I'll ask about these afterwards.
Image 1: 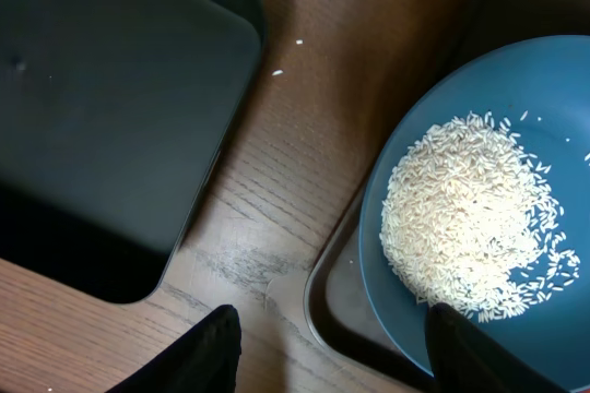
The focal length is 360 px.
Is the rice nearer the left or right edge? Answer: Right.
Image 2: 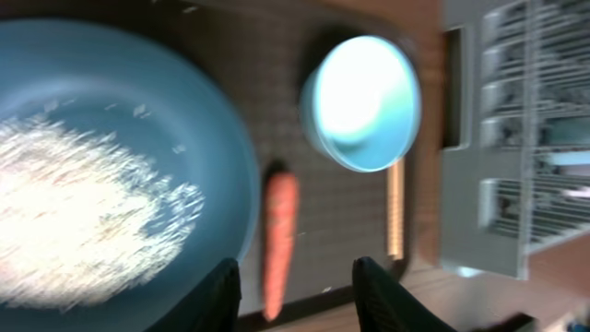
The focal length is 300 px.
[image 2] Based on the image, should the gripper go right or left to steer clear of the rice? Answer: Right.
